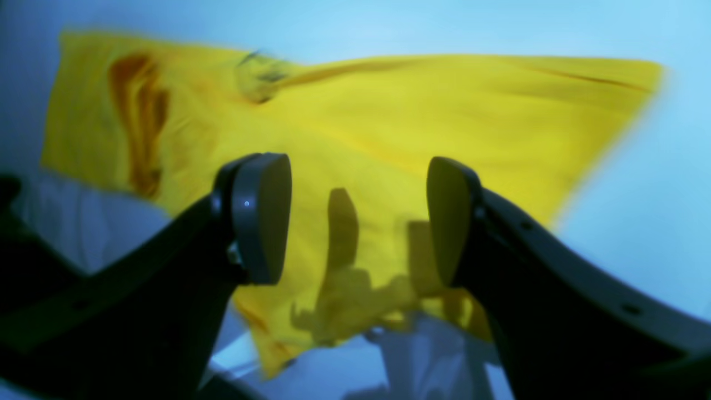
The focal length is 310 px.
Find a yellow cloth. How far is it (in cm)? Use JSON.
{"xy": [161, 111], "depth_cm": 27.1}
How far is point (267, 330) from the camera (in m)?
0.248
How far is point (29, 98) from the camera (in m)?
0.388
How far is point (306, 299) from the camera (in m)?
0.230
